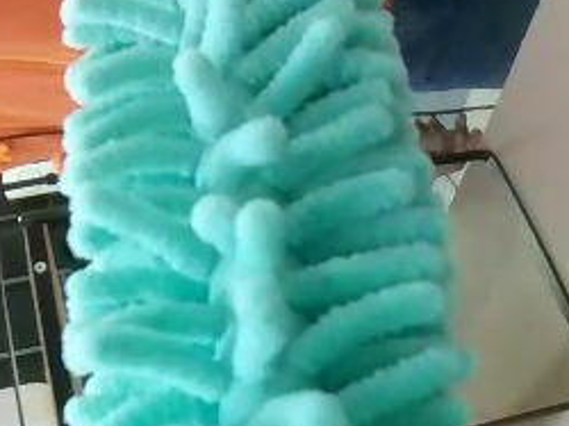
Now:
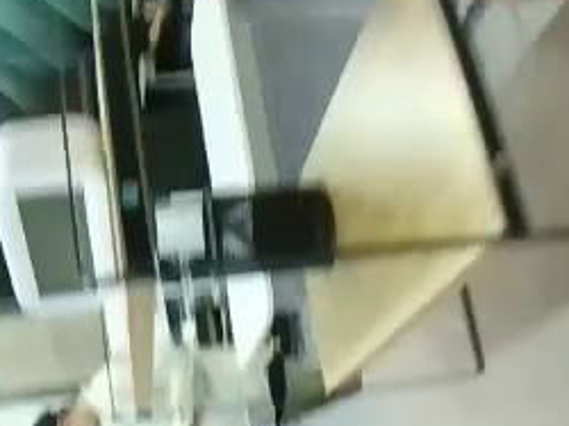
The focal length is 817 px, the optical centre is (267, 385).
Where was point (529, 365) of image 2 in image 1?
out of view
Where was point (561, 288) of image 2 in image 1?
out of view
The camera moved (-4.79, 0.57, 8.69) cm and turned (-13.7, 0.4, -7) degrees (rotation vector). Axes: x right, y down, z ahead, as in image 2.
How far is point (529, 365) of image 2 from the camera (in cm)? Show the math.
In image 1: out of view, so can't triangulate
Depth by eye ≈ 69.4 cm
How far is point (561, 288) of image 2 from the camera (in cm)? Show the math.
In image 1: out of view, so can't triangulate
Depth by eye ≈ 62.2 cm
